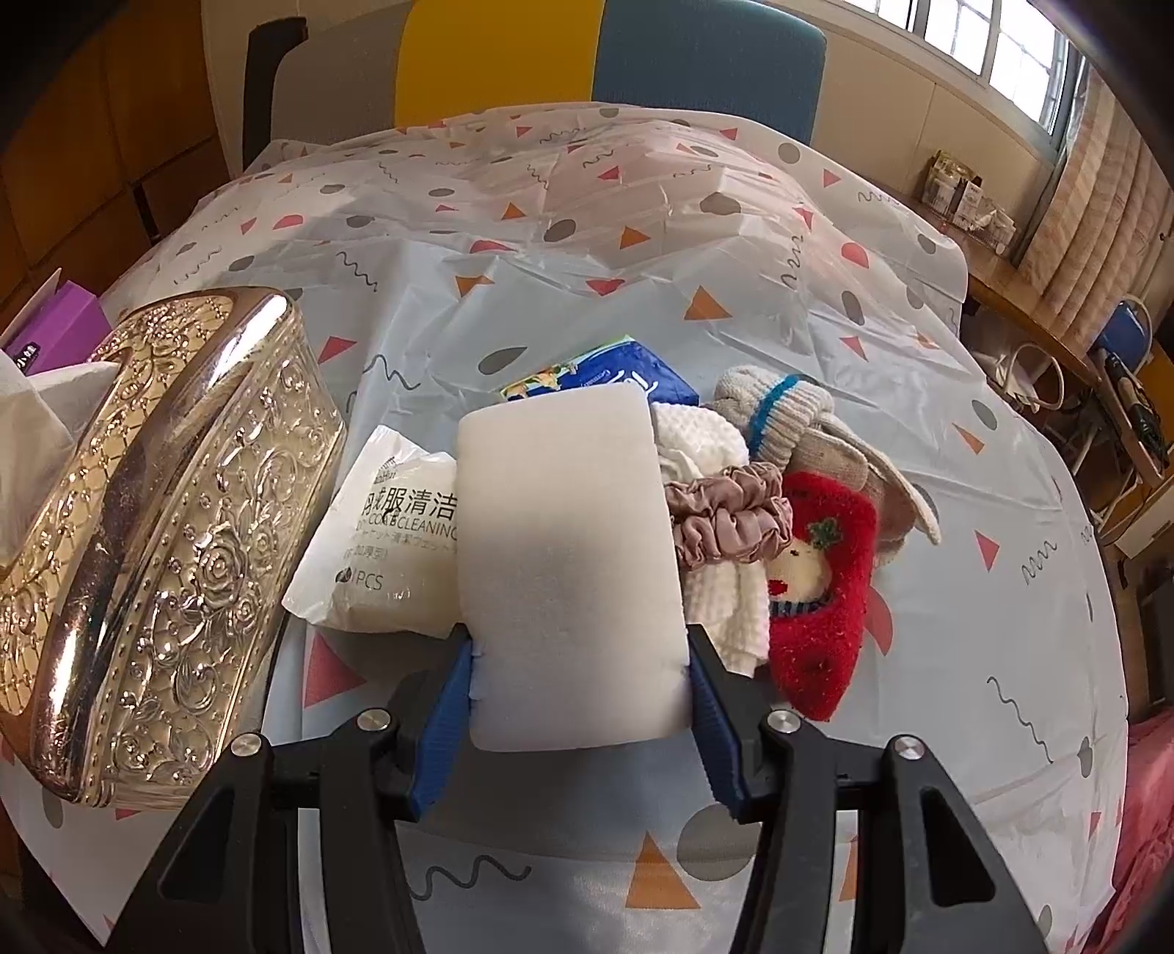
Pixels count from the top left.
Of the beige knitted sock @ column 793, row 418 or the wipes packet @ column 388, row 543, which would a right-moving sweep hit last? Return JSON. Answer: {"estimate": "the beige knitted sock"}
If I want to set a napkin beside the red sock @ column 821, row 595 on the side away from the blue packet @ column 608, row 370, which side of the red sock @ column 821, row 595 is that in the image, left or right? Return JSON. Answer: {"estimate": "right"}
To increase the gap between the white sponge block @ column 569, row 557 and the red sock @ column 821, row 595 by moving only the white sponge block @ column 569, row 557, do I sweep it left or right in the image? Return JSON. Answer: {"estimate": "left"}
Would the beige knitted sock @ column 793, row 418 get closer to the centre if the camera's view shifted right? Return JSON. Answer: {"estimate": "yes"}
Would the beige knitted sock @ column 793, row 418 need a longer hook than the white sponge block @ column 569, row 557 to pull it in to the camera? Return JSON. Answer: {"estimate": "yes"}
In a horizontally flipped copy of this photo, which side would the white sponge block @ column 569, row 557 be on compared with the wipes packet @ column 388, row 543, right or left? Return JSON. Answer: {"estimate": "left"}
